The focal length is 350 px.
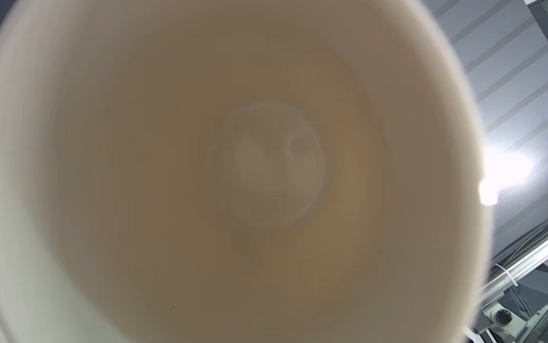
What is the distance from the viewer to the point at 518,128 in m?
0.783

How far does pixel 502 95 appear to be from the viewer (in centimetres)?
77.2

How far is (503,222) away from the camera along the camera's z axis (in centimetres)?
78.9

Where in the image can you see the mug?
(230, 191)

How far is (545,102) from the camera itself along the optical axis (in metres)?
0.791

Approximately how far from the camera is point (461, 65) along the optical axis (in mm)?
752

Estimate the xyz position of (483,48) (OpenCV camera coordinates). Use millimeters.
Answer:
(379, -215, 759)

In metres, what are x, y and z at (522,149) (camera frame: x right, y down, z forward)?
(0.462, -0.038, 0.788)

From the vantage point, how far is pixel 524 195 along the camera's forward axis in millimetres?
794

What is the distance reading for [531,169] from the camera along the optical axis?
79.4cm

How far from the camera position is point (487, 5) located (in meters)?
0.756
